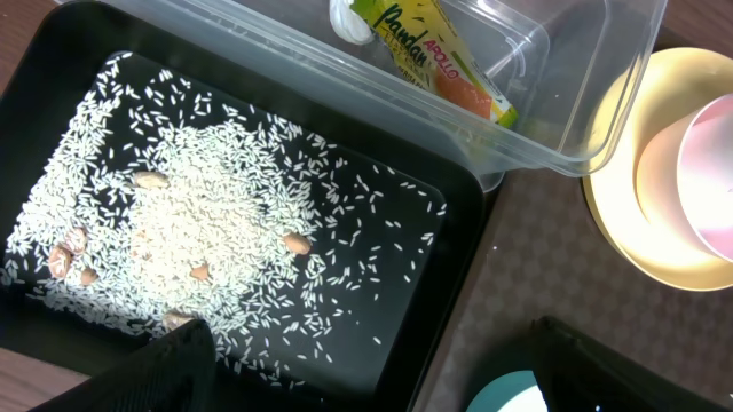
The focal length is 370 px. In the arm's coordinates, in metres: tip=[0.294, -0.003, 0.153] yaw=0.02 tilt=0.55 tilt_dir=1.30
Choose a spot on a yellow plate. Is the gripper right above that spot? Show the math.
Yellow plate: at (688, 76)
Spot straight below the gripper: (325, 271)
Offset right in the image ~ 0.279 m
Offset up in the image ~ 0.152 m
Image right, in the arm's axes = (cos(yaw), sin(yaw)) = (cos(0.02), sin(0.02)) = (1.000, 0.020)
Image up, in the arm's axes = (-sin(yaw), cos(yaw)) = (-0.020, 1.000)
Move = offset right * image right + offset up * image up = 0.279 * (1.000, 0.020) + 0.152 * (-0.020, 1.000) = (0.276, 0.158) m
Target = tip + move = (0.294, -0.003) + (0.276, 0.158) = (0.570, 0.155) m
Length of the move = sqrt(0.276**2 + 0.158**2) = 0.318 m
Lined up (within 0.02 m)? 0.318 >= 0.02, so no
